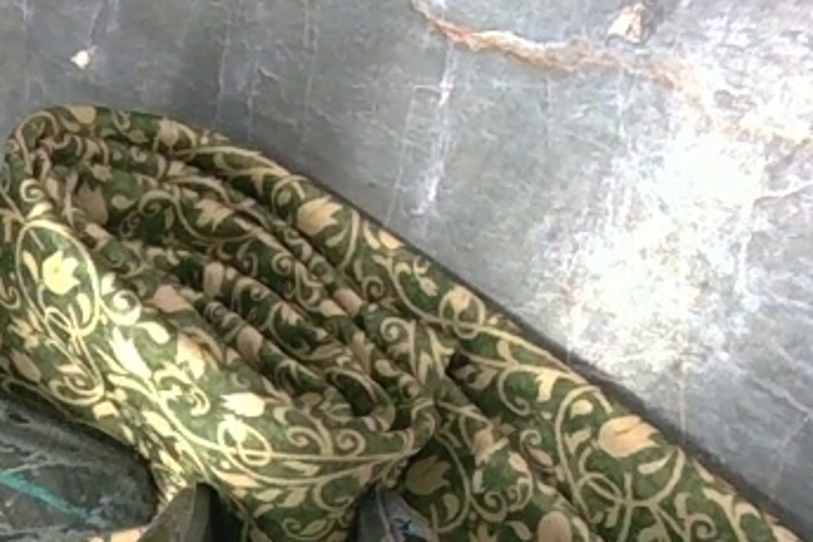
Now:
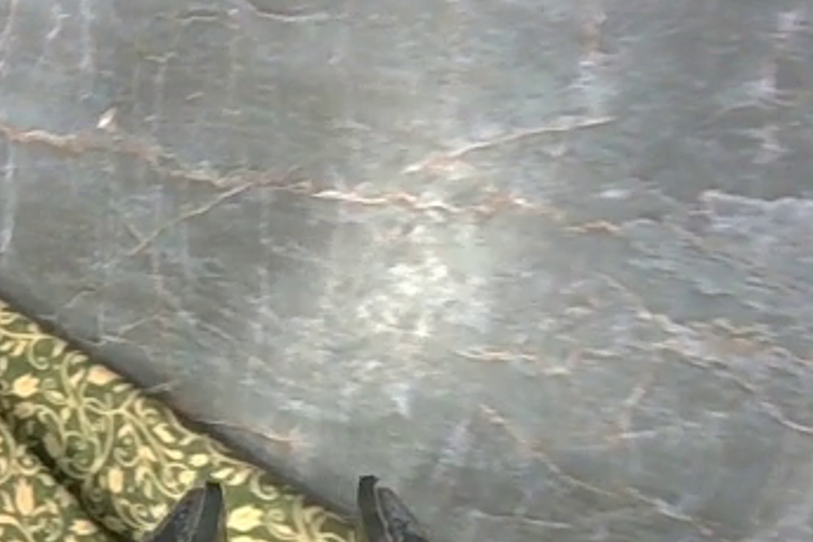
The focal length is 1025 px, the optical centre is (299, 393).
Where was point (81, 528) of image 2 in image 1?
out of view
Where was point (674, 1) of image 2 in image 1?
out of view
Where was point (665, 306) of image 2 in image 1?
out of view
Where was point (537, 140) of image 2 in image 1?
out of view
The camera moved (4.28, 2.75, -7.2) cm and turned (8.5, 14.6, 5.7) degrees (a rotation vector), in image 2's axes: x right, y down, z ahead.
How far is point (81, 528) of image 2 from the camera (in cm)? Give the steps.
In image 1: out of view, so can't triangulate
Depth ≈ 20.9 cm
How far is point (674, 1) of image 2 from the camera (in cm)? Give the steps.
In image 1: out of view, so can't triangulate
Depth ≈ 16.6 cm
